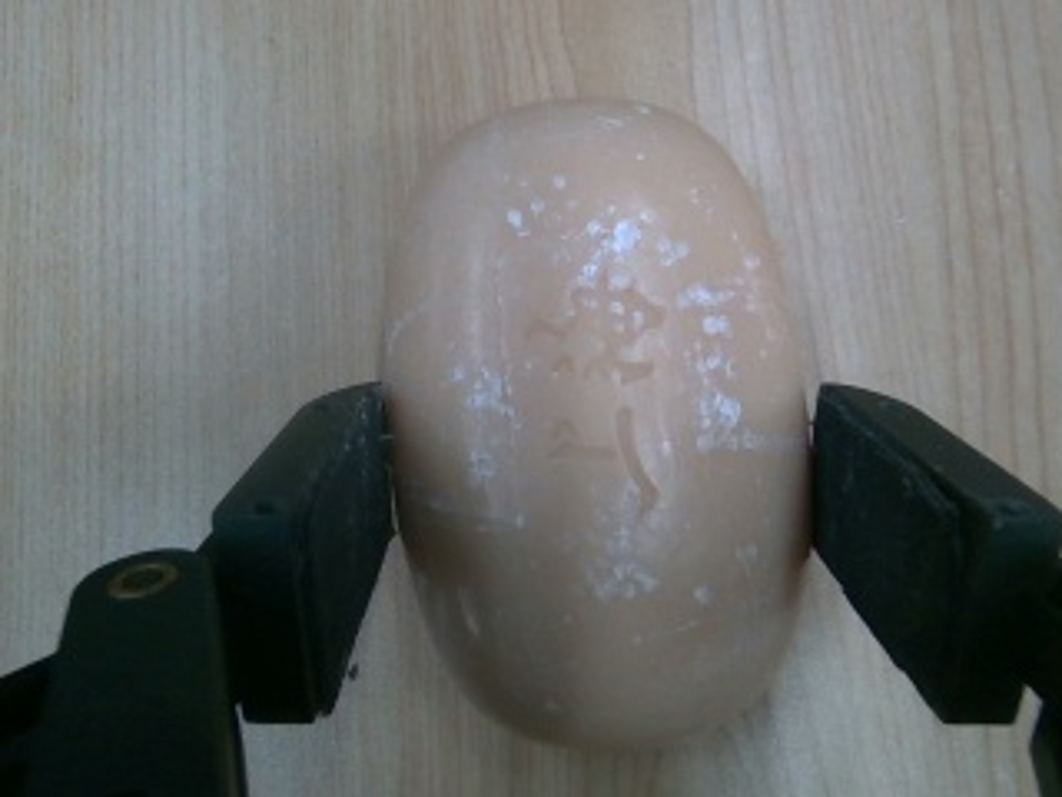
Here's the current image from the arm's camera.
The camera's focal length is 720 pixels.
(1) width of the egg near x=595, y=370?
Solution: 49 millimetres
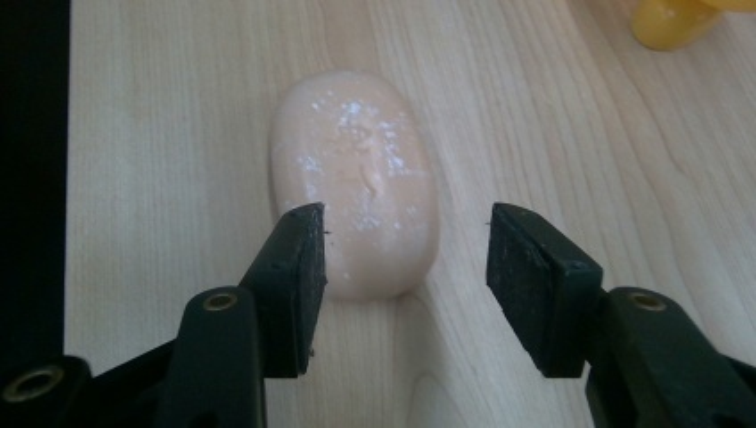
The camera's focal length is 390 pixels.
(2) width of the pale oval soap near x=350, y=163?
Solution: 56 millimetres
